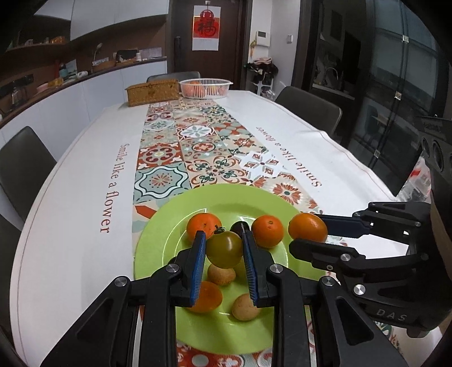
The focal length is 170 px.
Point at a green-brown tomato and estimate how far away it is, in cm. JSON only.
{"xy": [225, 250], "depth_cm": 11.1}
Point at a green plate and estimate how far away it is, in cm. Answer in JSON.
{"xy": [254, 198], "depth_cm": 24.6}
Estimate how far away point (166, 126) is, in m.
0.47
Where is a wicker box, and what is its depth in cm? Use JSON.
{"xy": [152, 92], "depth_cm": 66.2}
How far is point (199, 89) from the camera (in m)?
0.69
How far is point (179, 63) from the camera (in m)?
1.63
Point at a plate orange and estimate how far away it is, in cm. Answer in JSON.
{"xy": [267, 231], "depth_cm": 18.5}
